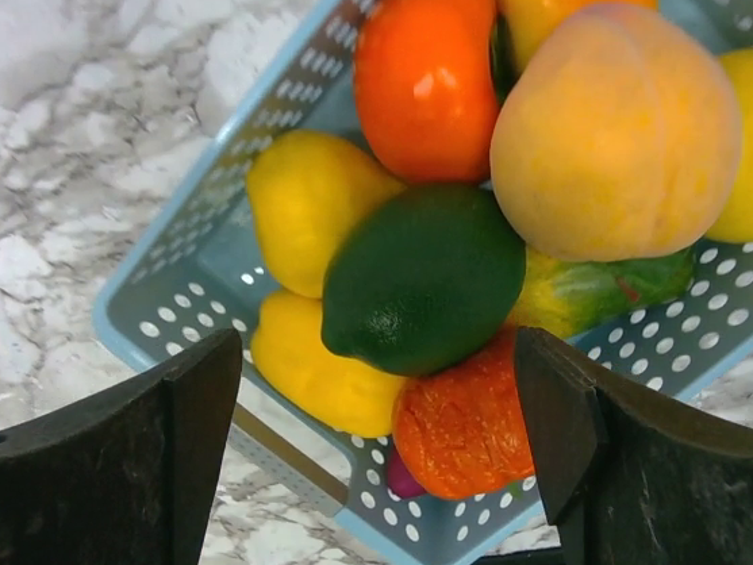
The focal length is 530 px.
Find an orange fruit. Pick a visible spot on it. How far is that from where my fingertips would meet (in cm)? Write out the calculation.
Where the fingertips would meet: pixel (376, 336), depth ≈ 14.9 cm
Orange fruit: pixel (423, 73), depth ≈ 19.0 cm
Forward = object depth − fingertip depth = 19.0 − 14.9 = 4.1 cm
Right of the fingertips ≈ 1.5 cm
Down from the fingertips ≈ -8.9 cm
Distance = √(forward² + right² + down²) = √(4.1² + 1.5² + (-8.9)²) = 9.9 cm
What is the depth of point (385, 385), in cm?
24.2
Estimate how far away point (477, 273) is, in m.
0.188
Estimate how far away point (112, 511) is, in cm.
8.1
